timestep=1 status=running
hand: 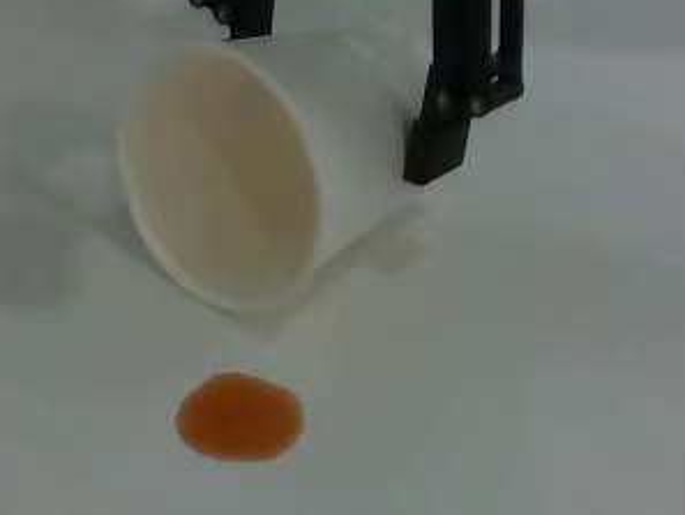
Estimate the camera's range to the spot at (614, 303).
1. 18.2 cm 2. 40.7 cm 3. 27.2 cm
2
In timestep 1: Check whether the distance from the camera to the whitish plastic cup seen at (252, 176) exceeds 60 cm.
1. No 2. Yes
1
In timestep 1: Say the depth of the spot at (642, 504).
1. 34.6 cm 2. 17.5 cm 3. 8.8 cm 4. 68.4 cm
1
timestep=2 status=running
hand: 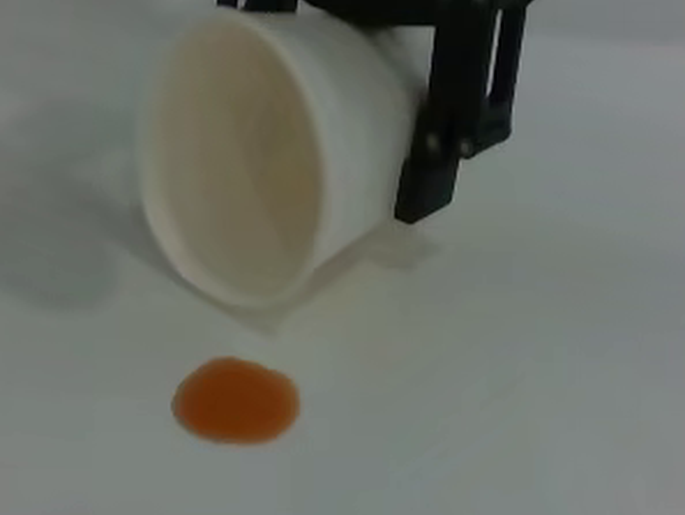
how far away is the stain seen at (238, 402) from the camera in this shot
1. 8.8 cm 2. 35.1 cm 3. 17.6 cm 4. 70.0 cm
2
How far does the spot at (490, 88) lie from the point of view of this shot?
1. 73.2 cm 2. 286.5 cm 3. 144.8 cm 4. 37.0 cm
4
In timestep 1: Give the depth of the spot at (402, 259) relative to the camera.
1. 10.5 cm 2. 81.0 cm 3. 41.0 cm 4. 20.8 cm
3
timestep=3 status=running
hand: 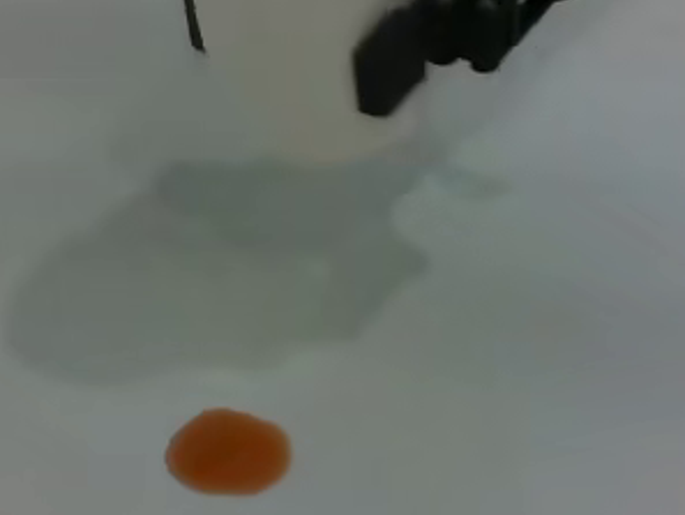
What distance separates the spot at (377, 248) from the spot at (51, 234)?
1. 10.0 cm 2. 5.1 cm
1
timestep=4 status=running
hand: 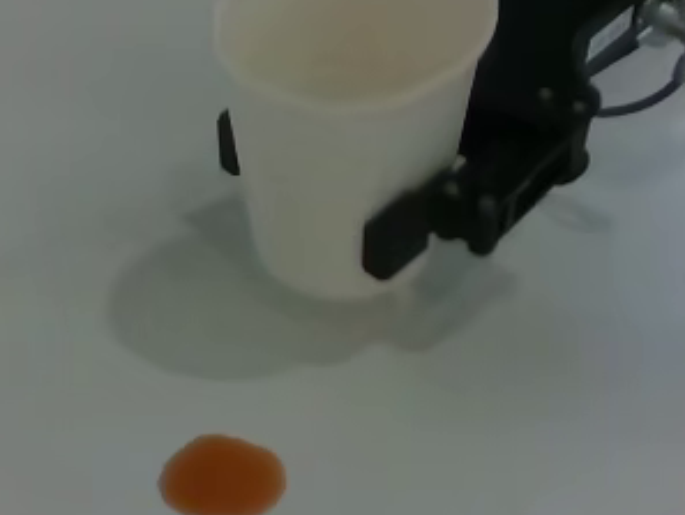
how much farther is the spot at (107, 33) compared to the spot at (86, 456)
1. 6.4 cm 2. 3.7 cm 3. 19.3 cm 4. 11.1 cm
3
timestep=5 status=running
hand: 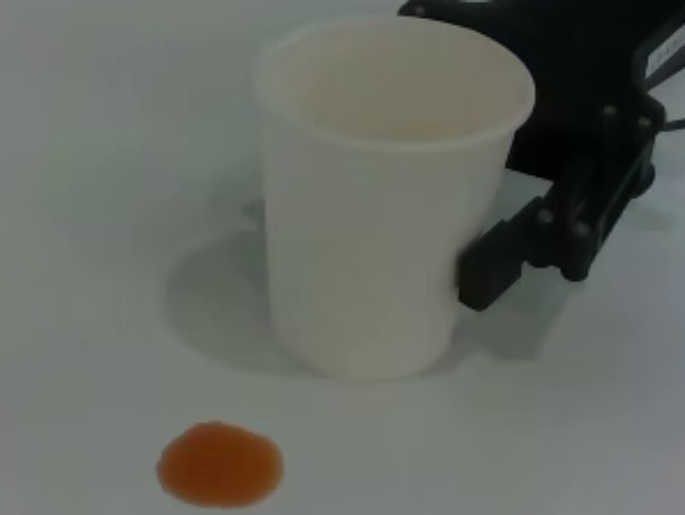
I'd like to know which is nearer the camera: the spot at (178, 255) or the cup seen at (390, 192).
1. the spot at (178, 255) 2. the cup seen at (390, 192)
2
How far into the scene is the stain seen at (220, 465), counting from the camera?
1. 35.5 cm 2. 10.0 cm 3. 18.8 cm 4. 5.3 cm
1
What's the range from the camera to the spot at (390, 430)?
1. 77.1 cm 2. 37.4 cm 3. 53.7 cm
2
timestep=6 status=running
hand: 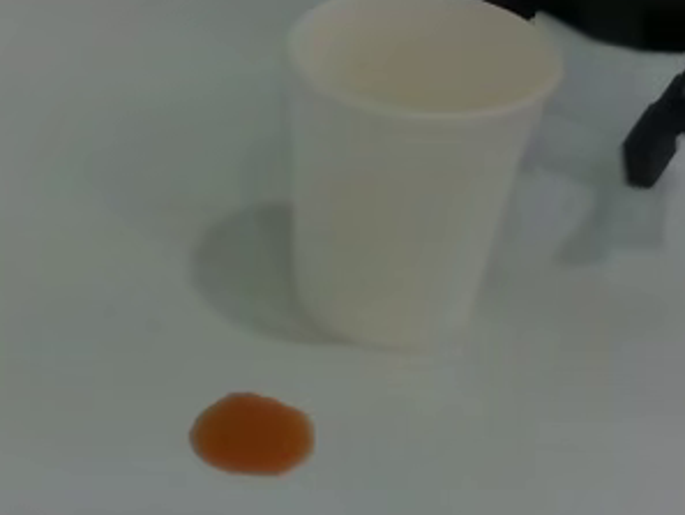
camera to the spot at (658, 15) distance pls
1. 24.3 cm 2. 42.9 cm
2
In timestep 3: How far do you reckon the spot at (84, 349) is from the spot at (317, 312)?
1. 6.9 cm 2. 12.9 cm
1
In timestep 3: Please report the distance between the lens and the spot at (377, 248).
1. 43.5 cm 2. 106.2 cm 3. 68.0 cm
1
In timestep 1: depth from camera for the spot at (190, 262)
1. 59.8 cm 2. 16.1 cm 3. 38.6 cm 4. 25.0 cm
3
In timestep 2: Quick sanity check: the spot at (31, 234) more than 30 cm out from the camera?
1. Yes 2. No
1
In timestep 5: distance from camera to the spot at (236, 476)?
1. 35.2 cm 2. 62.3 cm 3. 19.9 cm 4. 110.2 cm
1
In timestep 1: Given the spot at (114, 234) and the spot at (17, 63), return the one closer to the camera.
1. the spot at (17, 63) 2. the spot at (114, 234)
2
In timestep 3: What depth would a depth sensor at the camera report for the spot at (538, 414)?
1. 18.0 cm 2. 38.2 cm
2
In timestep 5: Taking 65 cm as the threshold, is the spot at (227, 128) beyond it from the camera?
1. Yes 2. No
2
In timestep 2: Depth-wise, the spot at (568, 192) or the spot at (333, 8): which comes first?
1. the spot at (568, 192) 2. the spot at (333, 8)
2
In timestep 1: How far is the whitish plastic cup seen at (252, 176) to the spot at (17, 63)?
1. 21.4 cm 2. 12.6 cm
2
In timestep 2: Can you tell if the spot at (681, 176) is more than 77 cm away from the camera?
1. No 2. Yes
1
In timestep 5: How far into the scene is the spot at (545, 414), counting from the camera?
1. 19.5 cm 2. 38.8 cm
2
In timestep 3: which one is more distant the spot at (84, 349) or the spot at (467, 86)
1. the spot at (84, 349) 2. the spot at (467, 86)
2
